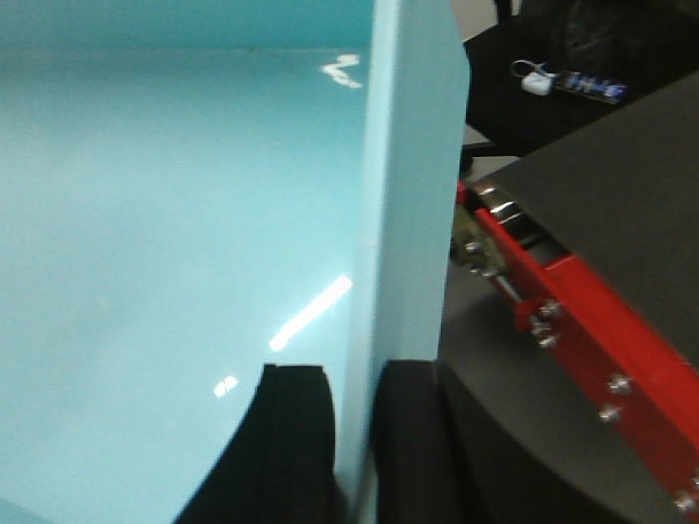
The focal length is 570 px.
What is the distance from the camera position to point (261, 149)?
0.236m

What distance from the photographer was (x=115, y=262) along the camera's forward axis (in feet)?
0.780

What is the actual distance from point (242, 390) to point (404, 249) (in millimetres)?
103

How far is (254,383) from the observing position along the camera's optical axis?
212 millimetres

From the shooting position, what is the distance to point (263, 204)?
231 millimetres

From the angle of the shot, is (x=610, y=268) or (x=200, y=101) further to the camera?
(x=610, y=268)

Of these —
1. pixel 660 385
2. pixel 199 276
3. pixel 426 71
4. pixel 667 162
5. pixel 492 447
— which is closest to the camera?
pixel 492 447

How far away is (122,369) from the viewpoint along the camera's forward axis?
22.8 cm

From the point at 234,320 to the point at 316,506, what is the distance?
0.153 metres

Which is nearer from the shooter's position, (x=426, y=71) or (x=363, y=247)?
(x=363, y=247)

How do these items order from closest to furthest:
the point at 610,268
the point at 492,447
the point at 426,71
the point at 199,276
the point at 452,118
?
the point at 492,447
the point at 426,71
the point at 452,118
the point at 199,276
the point at 610,268

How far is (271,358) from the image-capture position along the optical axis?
8.35 inches

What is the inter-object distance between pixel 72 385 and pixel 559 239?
495 mm

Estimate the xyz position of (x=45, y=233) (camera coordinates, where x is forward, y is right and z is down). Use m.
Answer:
(0.248, -0.132, -0.013)

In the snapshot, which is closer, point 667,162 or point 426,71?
point 426,71

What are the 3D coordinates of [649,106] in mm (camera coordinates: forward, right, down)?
(724, 381, -199)

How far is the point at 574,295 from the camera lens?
1.755 feet

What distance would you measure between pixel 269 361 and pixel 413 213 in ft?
0.309

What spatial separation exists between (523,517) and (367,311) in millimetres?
50

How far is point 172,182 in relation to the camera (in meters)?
0.239

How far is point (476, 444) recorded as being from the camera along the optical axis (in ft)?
0.287

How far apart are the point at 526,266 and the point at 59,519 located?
17.78 inches

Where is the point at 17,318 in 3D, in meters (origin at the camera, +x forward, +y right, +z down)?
(0.242, -0.140, 0.024)
